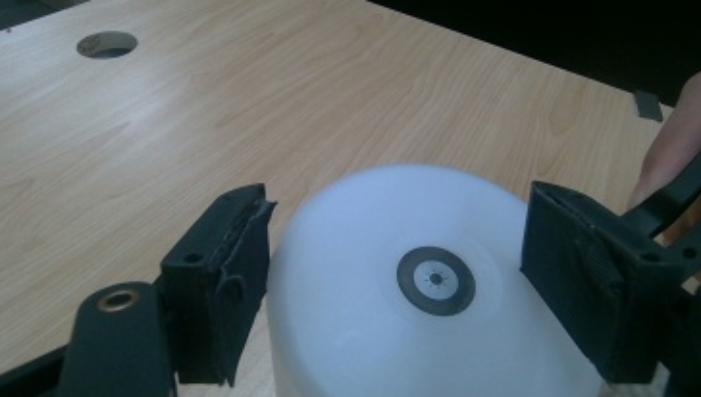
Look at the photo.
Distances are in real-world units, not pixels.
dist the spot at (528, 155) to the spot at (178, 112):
27.3 centimeters
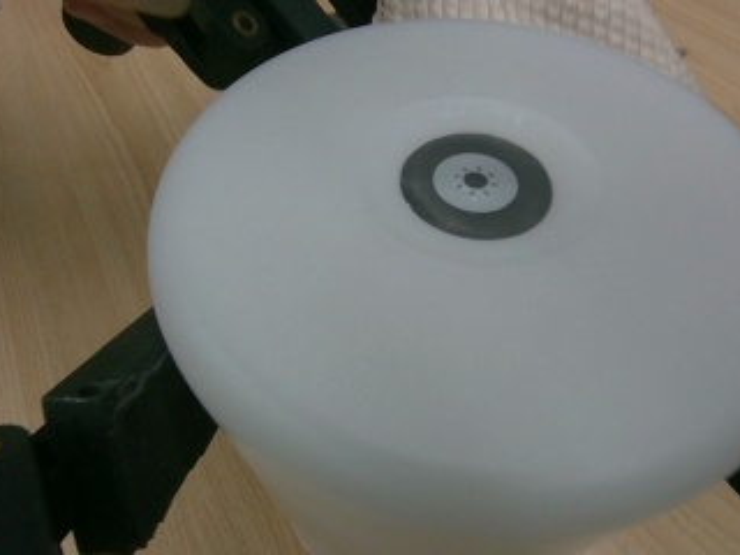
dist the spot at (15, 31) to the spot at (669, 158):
40.3 centimeters
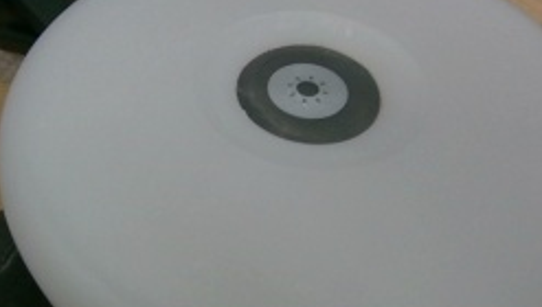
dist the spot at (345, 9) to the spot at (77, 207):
4.8 centimeters
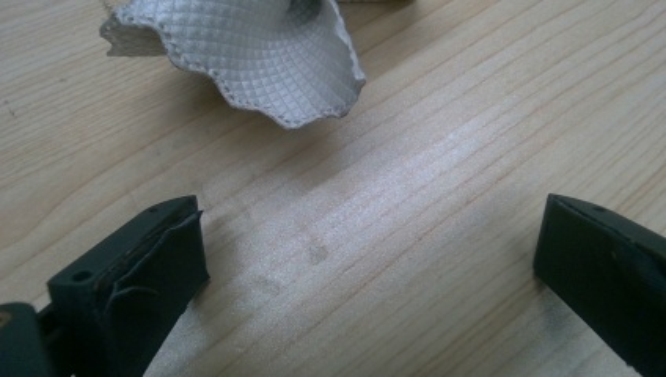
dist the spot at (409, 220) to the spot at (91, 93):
11.5 centimeters
